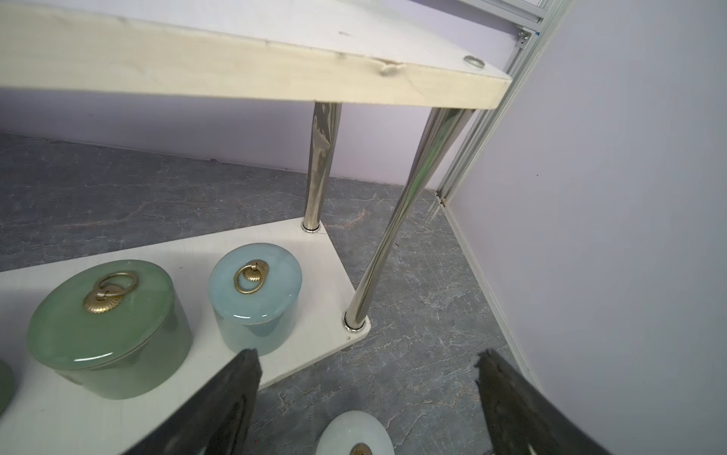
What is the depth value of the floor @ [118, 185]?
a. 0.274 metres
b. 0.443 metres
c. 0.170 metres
b
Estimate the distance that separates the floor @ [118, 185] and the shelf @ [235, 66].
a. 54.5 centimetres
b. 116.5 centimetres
a
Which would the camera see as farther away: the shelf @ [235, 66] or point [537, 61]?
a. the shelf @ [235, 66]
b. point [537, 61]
b
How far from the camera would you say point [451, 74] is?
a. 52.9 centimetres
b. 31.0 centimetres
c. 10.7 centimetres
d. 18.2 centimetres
c
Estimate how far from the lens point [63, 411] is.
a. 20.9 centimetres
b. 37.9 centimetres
a
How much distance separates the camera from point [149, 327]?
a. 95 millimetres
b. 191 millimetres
b
